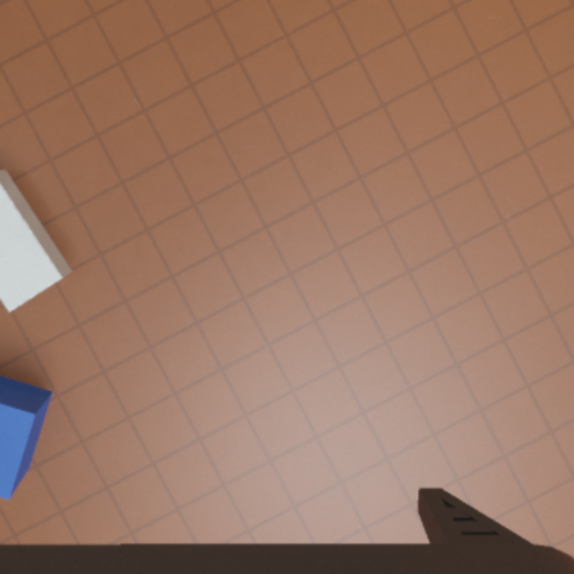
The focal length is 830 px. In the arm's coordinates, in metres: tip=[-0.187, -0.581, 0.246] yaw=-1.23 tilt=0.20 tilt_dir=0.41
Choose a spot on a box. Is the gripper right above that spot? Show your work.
Box: at (5, 238)
Where the gripper would land: (209, 292)
Error right in the image ≈ -0.109 m
Error up in the image ≈ 0.032 m
Image right, in the arm's axes = (cos(yaw), sin(yaw)) = (cos(-1.23), sin(-1.23)) = (0.334, -0.942)
Image up, in the arm's axes = (-sin(yaw), cos(yaw)) = (0.942, 0.334)
Move = error right × image right + error up × image up = -0.109 × (0.334, -0.942) + 0.032 × (0.942, 0.334) = (-0.006, 0.113) m
Goal = tip + move = (-0.187, -0.581) + (-0.006, 0.113) = (-0.193, -0.468) m
Distance to move = √((-0.006)² + 0.113²) = 0.113 m
Lined up (within 0.02 m)? 0.113 ≥ 0.02, so no
